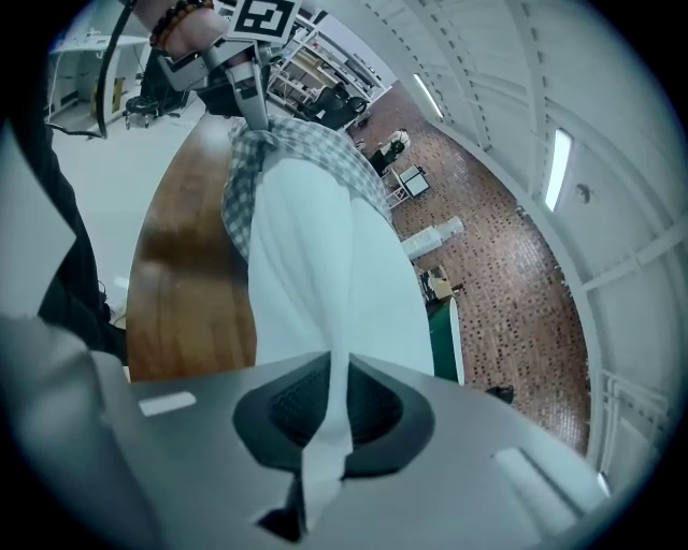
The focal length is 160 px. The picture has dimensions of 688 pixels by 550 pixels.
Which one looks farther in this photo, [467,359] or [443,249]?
[443,249]

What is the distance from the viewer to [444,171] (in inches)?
126.47

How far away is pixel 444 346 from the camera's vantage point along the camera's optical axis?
1.940 metres

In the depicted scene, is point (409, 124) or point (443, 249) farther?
point (409, 124)

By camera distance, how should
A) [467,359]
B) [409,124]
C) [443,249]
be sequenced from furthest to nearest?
[409,124] > [443,249] > [467,359]

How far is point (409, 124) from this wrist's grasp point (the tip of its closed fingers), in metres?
6.975

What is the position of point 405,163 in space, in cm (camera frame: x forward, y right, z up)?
(404.9, 195.1, 303.4)

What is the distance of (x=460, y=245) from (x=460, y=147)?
8.919ft

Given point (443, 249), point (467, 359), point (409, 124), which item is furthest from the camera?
point (409, 124)

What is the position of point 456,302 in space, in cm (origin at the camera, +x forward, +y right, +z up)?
(254.7, 213.3, -61.0)

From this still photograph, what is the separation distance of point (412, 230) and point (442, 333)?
7.807 ft

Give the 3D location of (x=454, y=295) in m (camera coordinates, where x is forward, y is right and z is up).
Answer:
(2.439, 1.986, -0.468)

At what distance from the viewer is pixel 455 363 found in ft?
5.796

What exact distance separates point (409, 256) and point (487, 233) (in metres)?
1.592

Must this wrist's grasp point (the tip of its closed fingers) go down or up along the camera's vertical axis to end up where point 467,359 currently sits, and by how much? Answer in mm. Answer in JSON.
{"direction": "down", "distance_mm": 1497}

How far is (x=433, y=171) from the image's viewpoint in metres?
3.413

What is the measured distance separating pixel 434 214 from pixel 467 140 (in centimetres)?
239.9

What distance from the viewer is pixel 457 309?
2499 millimetres

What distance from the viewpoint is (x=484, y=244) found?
7.852ft

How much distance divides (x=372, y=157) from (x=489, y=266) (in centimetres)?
369.8

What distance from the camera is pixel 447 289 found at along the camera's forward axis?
93.30 inches

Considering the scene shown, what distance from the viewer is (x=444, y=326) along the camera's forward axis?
2.035 m

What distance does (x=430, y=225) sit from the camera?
10.652 ft

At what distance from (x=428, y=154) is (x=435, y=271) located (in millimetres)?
3414

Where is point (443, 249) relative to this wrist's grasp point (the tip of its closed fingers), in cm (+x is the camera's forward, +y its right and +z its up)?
(283.5, 211.9, 43.4)
